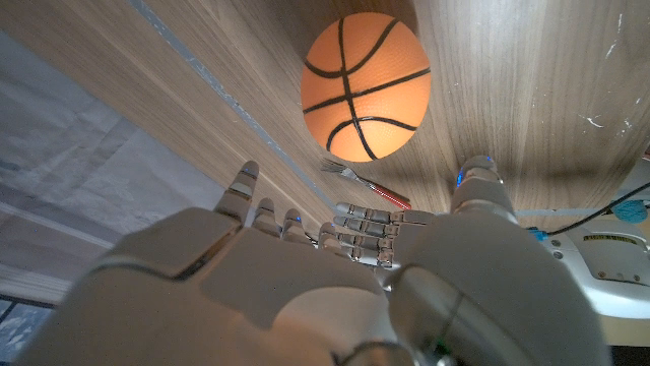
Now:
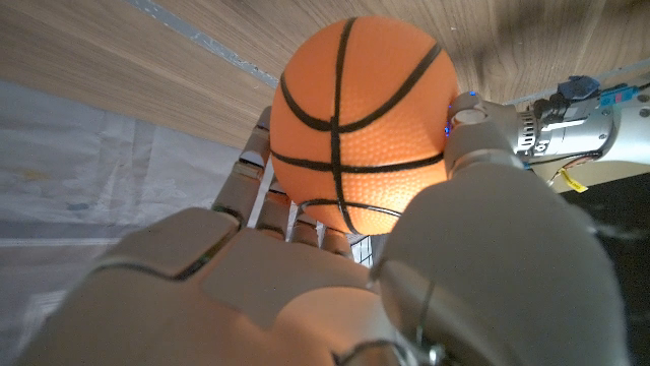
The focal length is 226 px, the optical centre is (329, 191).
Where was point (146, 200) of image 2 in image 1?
[87, 188]
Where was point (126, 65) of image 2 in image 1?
[127, 65]
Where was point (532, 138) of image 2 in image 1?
hidden
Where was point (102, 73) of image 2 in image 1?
[105, 65]
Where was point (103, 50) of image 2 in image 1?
[111, 45]
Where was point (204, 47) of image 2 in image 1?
[196, 71]
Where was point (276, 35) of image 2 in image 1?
[258, 81]
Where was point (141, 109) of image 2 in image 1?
[130, 108]
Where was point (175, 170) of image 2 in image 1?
[135, 172]
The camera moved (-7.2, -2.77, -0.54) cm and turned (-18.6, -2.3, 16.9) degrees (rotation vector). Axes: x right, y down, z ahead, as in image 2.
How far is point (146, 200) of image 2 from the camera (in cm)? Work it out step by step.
Same point in image 1: (87, 188)
Lens distortion: small
With the camera's turn undone = (87, 188) rotated by (18.6, 2.3, -16.9) degrees = (103, 184)
Disparity in x = 103 - 146 = -43 px
Pixels from centre = 103 - 329 = -226 px
Depth = (focal length * move right - pixels from centre * move ahead) / disparity = (226 * (-7.2) - (-226) * (-0.54)) / (-43) = (-1627.2 - 122.04) / (-43) = -1749.24 / (-43) = 40.7 cm
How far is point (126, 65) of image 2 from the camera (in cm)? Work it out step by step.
Same point in image 1: (127, 65)
Lens distortion: small, but non-square pixels can throw off triangulation
Depth by eye ~ 28.6 cm
